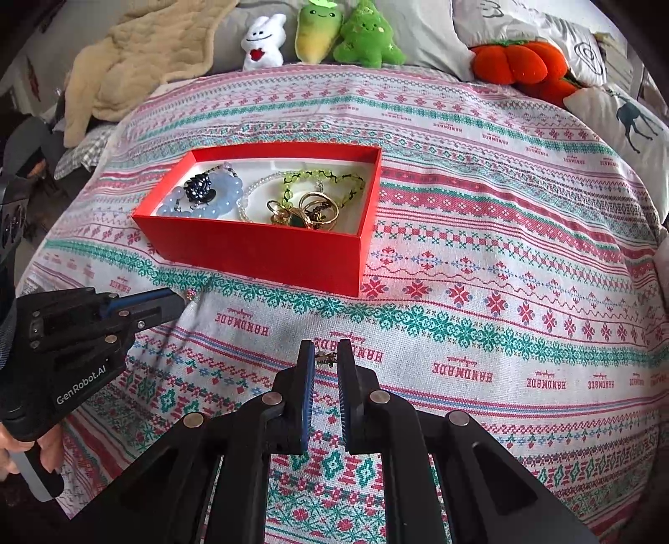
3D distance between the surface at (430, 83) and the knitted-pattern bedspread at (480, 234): 31.6 centimeters
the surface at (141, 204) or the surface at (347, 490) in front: the surface at (347, 490)
